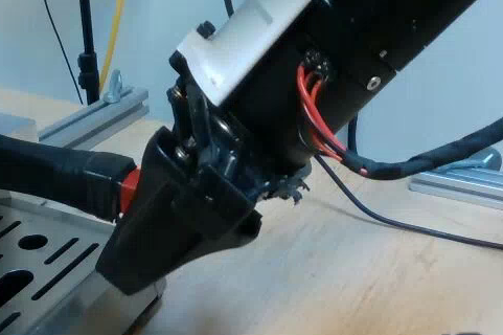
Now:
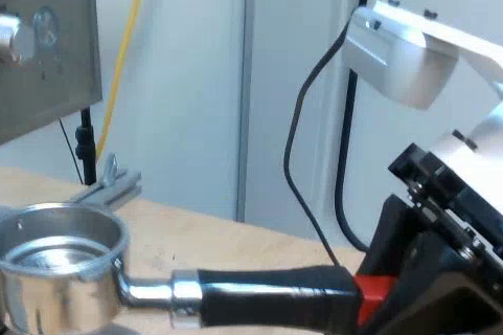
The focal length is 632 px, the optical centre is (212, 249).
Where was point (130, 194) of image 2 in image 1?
[137, 113]
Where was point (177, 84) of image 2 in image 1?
[184, 11]
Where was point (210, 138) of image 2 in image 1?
hidden
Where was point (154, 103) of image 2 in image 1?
[160, 32]
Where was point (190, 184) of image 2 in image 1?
hidden
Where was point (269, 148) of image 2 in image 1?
hidden
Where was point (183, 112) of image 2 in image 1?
hidden
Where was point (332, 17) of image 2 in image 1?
out of view
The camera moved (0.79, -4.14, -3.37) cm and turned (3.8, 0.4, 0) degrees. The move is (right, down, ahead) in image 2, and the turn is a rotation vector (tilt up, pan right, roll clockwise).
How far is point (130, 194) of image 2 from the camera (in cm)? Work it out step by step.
Match in image 1: (137, 113)
Lens distortion: small
Corrected for the turn = (137, 113) rotated by (-3.8, -0.4, 0) degrees = (133, 156)
Shift in y = 156 - 194 = -38 px
Pixels from centre = 156 - 249 = -93 px
Depth = (focal length × move down - pixels from centre × move ahead) / shift = (632 × (-4.14) - (-93) × (-3.37)) / (-38) = (-2616.48 - 313.41) / (-38) = -2929.89 / (-38) = 77.1 cm
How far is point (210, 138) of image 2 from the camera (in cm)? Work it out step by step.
Match in image 1: hidden, so can't triangulate
Depth by eye ≈ 133.9 cm
